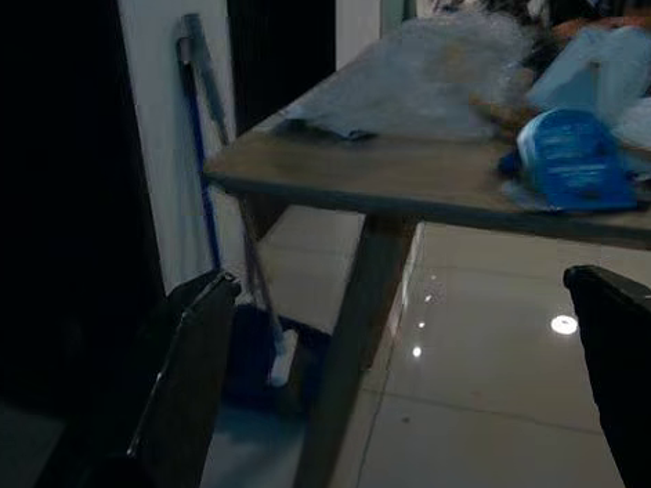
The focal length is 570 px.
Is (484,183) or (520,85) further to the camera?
(520,85)

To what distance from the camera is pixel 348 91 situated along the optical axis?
51.1cm

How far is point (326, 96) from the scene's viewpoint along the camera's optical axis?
519 millimetres

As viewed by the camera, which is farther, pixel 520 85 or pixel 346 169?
pixel 520 85

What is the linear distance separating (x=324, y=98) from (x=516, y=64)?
22.3cm

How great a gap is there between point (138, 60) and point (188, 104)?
5.97 inches

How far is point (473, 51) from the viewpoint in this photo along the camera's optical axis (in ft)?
1.853

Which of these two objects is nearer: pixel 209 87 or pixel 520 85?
pixel 520 85

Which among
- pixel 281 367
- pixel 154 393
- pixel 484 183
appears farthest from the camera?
pixel 281 367

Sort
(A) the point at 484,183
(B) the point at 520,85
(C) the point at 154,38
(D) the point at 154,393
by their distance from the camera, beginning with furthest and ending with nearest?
1. (C) the point at 154,38
2. (B) the point at 520,85
3. (A) the point at 484,183
4. (D) the point at 154,393

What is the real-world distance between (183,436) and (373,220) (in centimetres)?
48.3

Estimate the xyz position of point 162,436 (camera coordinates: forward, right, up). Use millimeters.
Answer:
(75, -21, -24)

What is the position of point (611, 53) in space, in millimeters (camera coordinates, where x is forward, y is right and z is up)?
(499, 268, 179)

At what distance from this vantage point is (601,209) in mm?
397

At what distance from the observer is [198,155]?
3.404ft

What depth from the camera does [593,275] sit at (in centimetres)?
9.6

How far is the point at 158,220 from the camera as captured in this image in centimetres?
95.5

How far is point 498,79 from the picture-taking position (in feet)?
1.908

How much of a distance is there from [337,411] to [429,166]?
31.2 cm

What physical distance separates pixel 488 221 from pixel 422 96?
0.534 ft

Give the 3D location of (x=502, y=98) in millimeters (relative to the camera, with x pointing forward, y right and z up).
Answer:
(564, 183, 151)

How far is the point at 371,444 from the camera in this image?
1.094 metres

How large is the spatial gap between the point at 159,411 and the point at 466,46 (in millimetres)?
559
